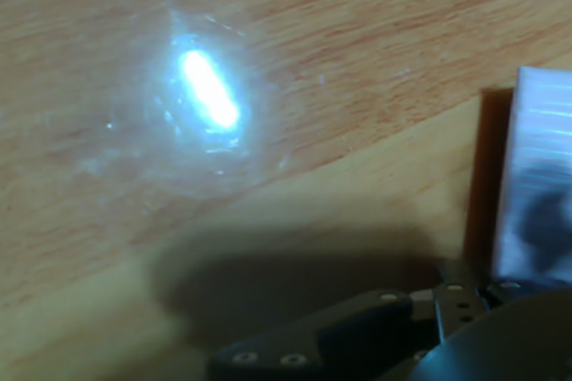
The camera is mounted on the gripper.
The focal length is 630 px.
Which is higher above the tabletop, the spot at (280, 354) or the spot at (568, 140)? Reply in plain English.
It's the spot at (280, 354).
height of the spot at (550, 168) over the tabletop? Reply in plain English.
Its height is 2.0 in.
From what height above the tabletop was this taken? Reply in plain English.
The camera is at 8.9 in.
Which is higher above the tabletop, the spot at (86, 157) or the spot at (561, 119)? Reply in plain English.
The spot at (561, 119) is higher.
